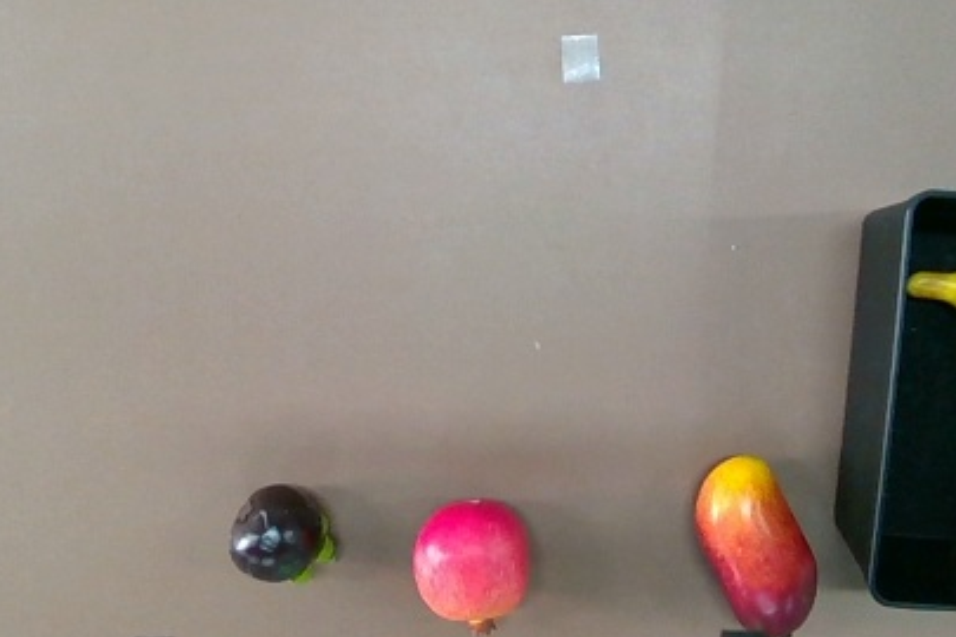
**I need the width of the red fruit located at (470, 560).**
About 73 mm.

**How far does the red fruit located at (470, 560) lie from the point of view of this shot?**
Looks like 562 mm.

